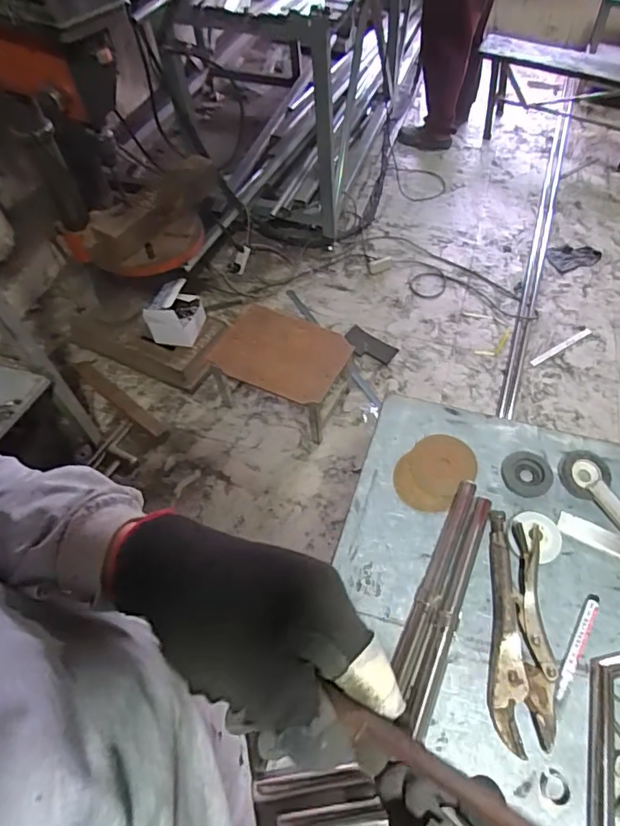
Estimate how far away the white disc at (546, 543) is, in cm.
57.8
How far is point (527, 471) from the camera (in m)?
0.619
